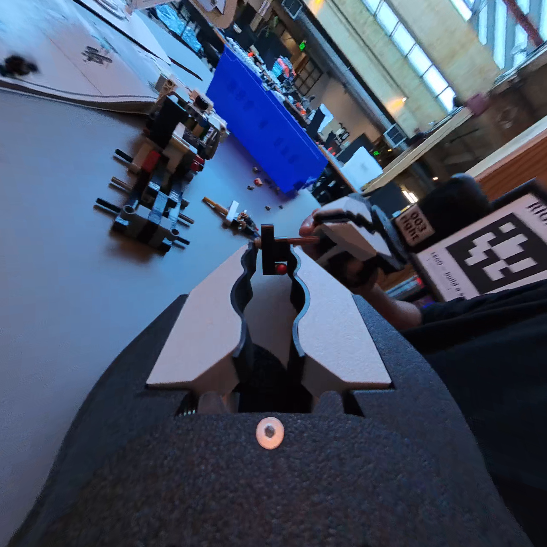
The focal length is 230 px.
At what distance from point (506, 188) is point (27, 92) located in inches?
40.41

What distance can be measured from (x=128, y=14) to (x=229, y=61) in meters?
0.21

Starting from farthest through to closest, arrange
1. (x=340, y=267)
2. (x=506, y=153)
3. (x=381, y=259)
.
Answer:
(x=506, y=153) → (x=340, y=267) → (x=381, y=259)

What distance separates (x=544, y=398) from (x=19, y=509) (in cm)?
35.3

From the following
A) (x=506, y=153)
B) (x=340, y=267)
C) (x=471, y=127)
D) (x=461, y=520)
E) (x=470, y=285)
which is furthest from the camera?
(x=471, y=127)

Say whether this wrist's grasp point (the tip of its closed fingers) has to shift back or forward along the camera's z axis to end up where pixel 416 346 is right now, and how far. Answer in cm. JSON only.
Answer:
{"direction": "forward", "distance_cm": 19.1}

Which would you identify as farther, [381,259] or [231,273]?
[381,259]

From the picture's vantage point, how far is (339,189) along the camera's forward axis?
3.38 meters

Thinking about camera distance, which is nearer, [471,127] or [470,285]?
[470,285]

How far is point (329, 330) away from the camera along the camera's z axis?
0.261 ft

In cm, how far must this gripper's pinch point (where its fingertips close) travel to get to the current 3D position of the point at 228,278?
5.5

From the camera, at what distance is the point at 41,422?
0.304 feet

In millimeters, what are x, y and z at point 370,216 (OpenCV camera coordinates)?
(101, -59, 238)

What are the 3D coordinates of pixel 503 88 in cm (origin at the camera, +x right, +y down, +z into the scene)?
(356.3, -287.1, 355.5)

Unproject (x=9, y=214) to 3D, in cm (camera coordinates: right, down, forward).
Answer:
(-14.4, -3.2, 12.5)

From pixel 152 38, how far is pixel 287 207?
1.447 feet

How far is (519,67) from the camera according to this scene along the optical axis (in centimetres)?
309.6

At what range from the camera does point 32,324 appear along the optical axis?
10.7cm

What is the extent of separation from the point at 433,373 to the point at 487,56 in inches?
242.93

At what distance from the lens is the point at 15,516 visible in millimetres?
77

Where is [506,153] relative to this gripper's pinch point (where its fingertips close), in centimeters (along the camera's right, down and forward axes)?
(69.3, -34.2, 52.9)

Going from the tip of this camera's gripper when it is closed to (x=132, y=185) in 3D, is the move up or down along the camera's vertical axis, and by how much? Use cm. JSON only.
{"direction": "up", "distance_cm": 6.4}

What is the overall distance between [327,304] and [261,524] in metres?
0.06

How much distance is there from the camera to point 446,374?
27.9 cm

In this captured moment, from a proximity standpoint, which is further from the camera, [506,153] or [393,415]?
[506,153]

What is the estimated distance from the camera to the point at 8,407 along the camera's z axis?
89mm

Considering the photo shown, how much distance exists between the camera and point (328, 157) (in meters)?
2.68
